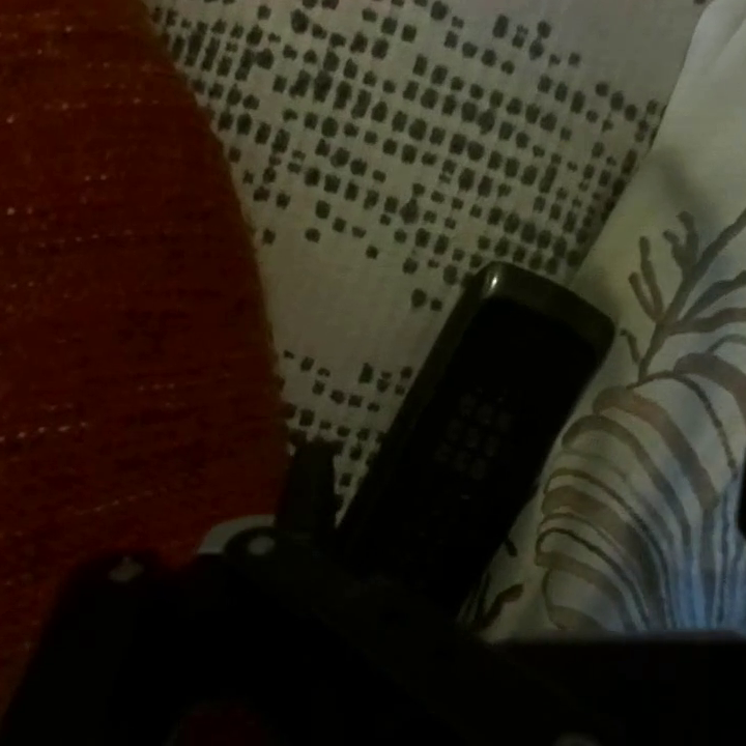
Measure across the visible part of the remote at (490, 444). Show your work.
Real size ≈ 5.3 cm
Edge pixels: (406, 398), (539, 471)
Apparent size = √((539 − 406)² + (471 − 398)²) = 152 px
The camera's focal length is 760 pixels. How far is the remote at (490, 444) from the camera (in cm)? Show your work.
Distance from the camera = focal length × real size ÷ apparent size = 760 × 5.3 ÷ 152 = 26.5 cm
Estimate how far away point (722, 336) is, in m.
0.229
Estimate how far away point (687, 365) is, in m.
0.235
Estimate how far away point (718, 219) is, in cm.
24.2
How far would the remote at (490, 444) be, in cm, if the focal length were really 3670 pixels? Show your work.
Distance from the camera = focal length × real size ÷ apparent size = 3670 × 5.3 ÷ 152 = 128.0 cm
